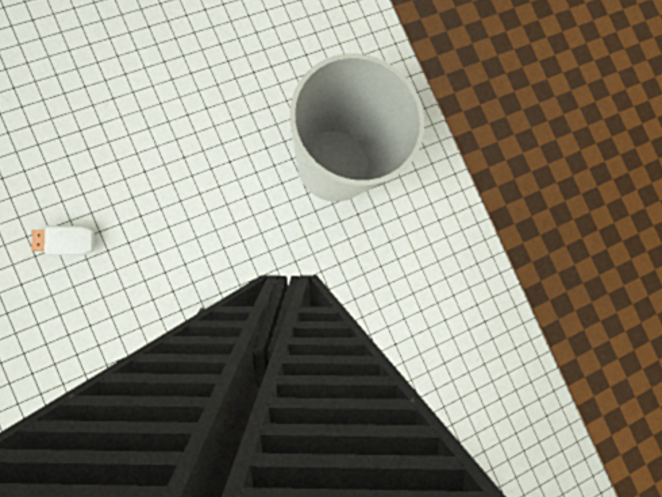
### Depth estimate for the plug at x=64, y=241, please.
~15.0 inches

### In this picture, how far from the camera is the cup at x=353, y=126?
~16.2 inches

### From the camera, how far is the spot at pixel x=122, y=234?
~15.6 inches

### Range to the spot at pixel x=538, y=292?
~52.1 inches

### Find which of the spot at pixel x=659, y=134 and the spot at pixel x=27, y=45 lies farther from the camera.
the spot at pixel x=659, y=134

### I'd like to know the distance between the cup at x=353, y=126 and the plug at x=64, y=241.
~8.3 inches

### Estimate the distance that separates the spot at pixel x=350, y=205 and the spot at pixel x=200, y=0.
~7.4 inches

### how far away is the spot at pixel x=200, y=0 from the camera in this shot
~16.8 inches

